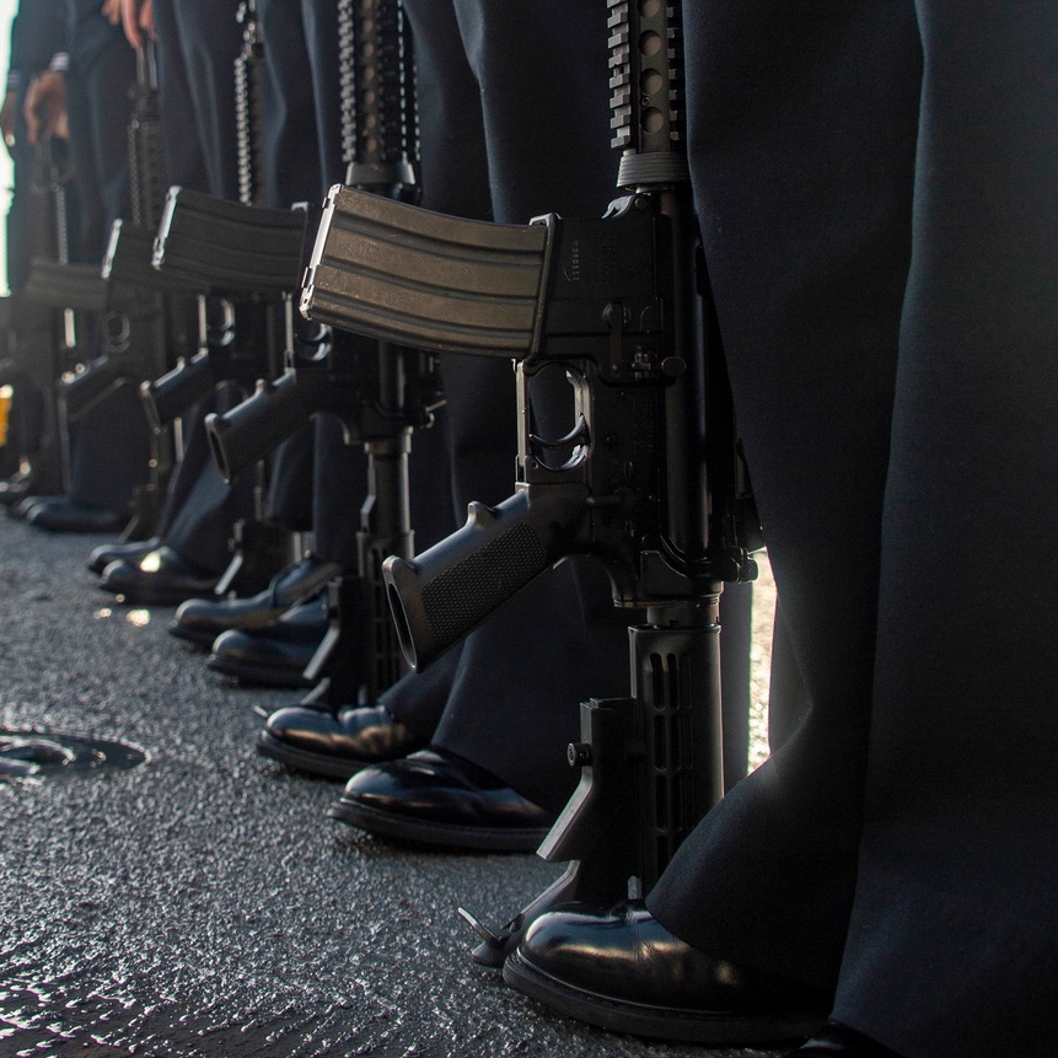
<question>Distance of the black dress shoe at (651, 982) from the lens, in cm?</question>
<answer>approximately 182.7 centimeters</answer>
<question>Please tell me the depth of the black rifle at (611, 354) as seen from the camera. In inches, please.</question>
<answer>approximately 77.8 inches</answer>
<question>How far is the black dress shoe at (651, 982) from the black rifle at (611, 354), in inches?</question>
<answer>approximately 16.3 inches</answer>
